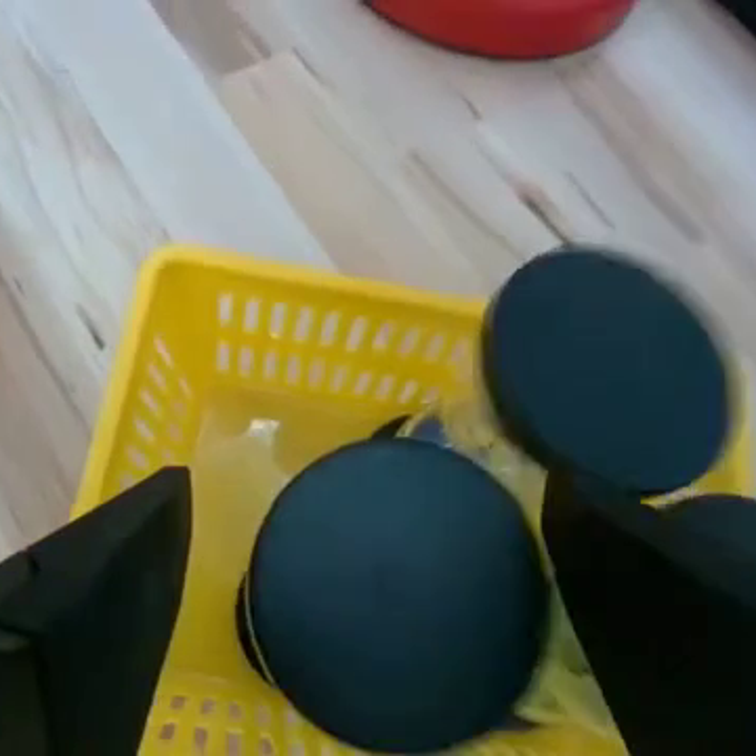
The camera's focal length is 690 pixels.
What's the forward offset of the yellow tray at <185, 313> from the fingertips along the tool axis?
7.6 cm.
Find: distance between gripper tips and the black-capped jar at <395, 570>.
1.3 cm.
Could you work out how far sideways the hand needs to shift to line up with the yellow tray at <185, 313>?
Left by 4.2 cm.
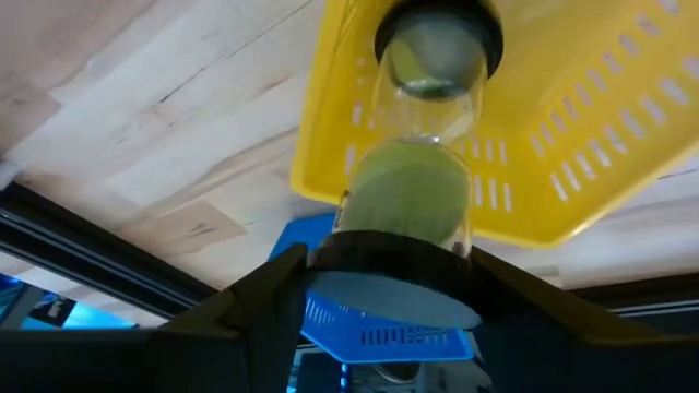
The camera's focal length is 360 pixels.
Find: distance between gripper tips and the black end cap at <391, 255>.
3.4 cm.
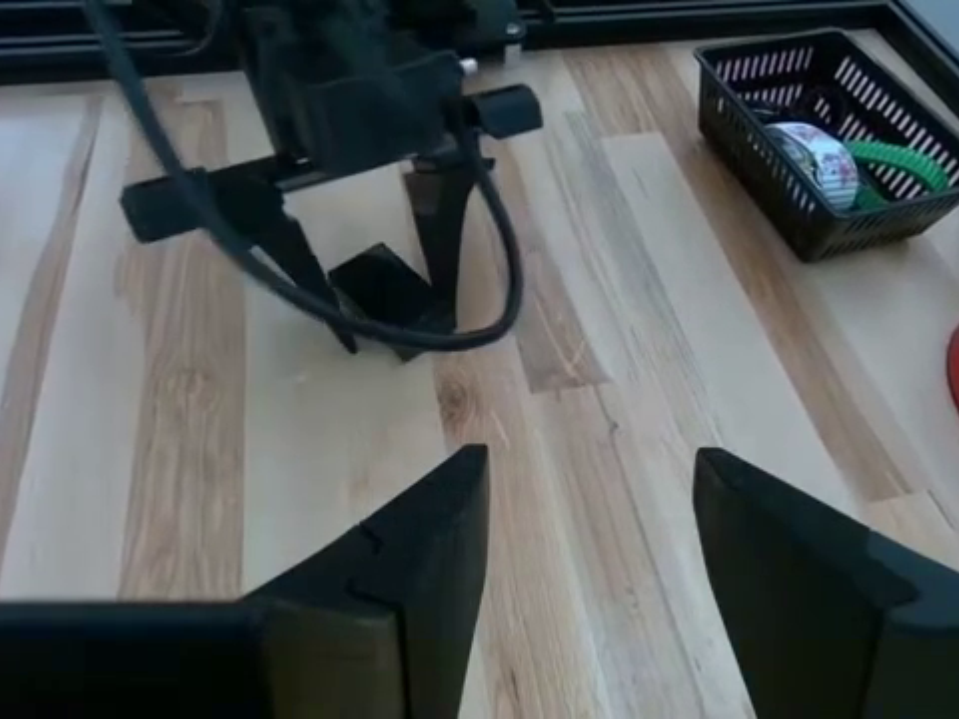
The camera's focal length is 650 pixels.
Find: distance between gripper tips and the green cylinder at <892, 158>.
34.6 cm.
